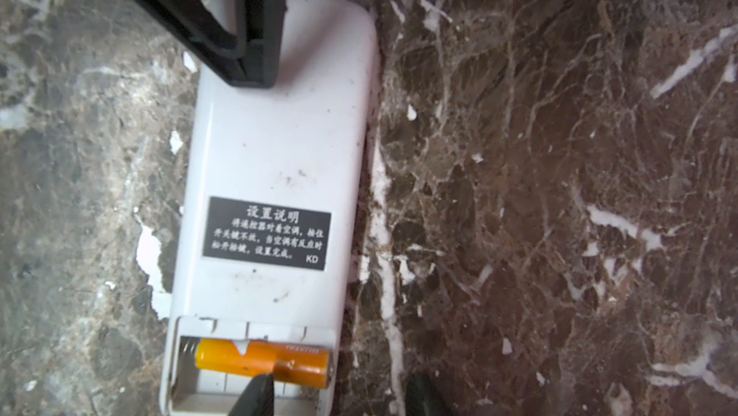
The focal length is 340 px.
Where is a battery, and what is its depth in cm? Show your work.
Location: (298, 365)
Edge pixels: (196, 347), (329, 369)
Size in pixels = sqrt((329 - 196)^2 + (369 - 347)^2) = 135 px
Real size ≈ 4.2 cm
Depth = focal length * real size / size in pixels = 340 * 4.2 / 135 = 10.6 cm
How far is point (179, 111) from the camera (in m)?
0.118
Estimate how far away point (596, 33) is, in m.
0.141
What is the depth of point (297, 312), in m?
0.106
